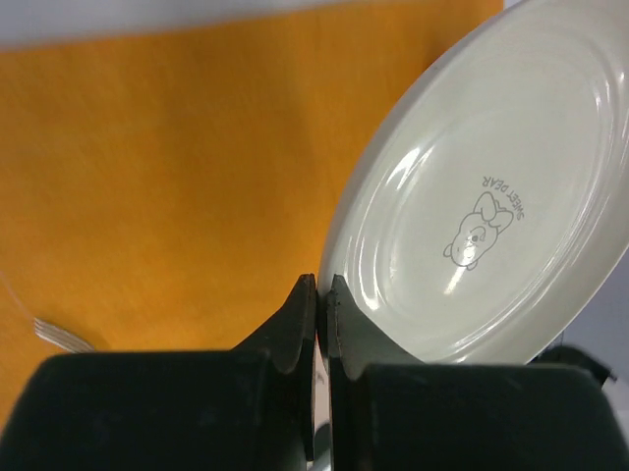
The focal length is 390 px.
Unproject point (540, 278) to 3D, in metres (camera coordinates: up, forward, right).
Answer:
(-0.025, 0.224, 0.130)

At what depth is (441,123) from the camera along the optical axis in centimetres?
13.8

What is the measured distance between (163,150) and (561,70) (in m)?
0.22

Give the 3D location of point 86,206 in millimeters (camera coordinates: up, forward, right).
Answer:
(18, 227, -139)

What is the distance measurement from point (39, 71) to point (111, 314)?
0.15 meters

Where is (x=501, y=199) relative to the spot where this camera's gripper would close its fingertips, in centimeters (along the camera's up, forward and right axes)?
(3.6, 2.7, 8.3)

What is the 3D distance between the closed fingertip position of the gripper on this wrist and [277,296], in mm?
186

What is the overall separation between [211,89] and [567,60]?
0.20 metres

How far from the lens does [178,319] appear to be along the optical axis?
277 millimetres

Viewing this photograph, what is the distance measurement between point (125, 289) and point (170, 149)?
9.7cm

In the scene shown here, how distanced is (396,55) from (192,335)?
11.99 inches

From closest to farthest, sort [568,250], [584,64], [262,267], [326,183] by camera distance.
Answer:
[584,64], [568,250], [262,267], [326,183]

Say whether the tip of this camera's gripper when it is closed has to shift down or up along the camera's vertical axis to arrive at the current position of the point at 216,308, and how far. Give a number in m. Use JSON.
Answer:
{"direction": "down", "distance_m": 0.037}

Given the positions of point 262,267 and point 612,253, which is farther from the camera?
point 262,267

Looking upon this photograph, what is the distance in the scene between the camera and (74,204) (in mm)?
222

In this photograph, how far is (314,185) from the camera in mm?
329

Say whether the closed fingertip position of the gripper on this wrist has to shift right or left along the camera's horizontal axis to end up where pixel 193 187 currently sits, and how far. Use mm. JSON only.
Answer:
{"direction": "left", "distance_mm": 88}

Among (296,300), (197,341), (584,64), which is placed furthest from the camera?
(197,341)

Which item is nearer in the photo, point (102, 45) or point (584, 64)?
point (584, 64)

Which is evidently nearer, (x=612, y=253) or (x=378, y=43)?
(x=612, y=253)

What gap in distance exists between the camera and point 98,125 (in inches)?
8.73

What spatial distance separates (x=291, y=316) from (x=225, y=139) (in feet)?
0.66

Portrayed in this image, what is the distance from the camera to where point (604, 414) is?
31 mm

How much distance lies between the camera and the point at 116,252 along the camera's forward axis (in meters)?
0.24

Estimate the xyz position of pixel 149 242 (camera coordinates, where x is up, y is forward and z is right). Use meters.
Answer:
(-0.004, 0.254, -0.113)

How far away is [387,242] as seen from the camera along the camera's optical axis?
152 millimetres

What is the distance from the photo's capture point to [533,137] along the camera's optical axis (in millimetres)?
166
